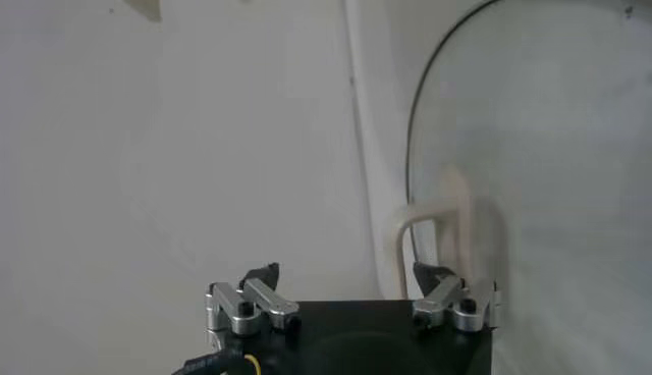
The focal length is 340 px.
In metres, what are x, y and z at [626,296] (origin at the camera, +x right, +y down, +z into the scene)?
(0.116, 0.041, 0.130)

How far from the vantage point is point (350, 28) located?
0.470 meters

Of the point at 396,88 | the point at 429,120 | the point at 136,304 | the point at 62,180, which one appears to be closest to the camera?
the point at 429,120

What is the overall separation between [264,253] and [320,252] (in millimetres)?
92

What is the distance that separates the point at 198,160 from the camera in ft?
1.646

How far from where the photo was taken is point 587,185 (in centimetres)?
13.8

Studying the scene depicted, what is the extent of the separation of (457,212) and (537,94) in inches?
4.35

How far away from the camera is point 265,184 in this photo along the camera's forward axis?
0.525m

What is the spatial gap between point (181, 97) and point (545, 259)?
479 mm

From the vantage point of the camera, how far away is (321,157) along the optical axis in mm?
529

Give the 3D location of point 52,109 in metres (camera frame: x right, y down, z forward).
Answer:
(-0.384, -0.112, 0.459)

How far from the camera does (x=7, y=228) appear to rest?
48.5 cm

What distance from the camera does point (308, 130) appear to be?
0.518 metres

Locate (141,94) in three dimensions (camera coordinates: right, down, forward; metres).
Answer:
(-0.267, -0.137, 0.471)

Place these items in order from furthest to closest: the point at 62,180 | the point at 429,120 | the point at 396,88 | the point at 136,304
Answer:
the point at 136,304, the point at 62,180, the point at 396,88, the point at 429,120

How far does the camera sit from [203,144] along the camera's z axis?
1.634 feet

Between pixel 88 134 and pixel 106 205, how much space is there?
10.6cm

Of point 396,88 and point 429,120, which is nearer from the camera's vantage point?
point 429,120

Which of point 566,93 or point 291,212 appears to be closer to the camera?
point 566,93

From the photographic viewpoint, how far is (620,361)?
137mm

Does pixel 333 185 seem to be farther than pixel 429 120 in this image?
Yes

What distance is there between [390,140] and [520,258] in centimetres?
22.1

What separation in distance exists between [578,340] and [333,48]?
1.502 ft
